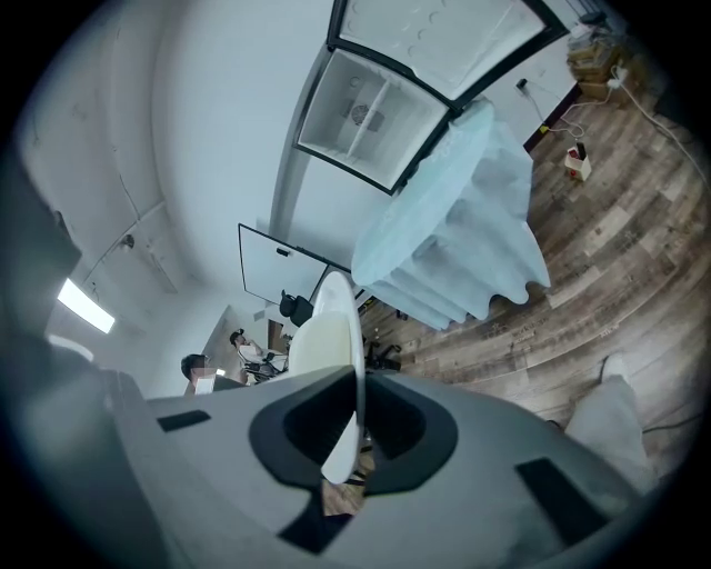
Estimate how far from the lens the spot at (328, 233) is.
150.0 cm

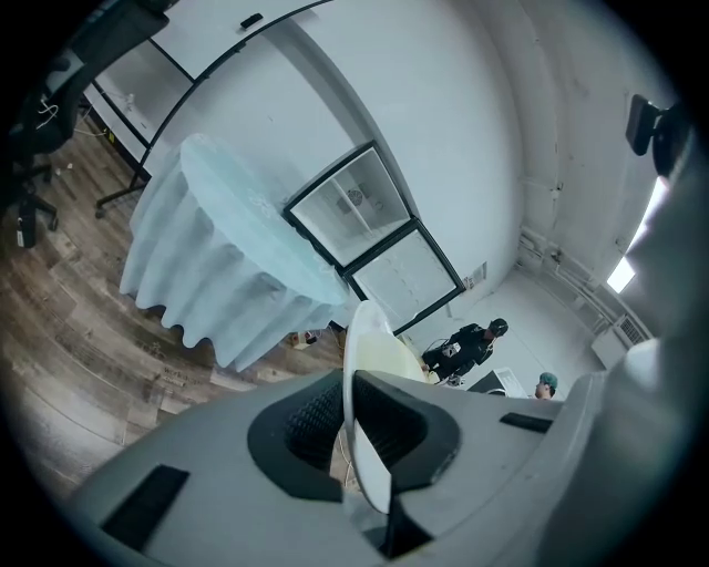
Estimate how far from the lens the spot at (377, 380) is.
8.5 cm

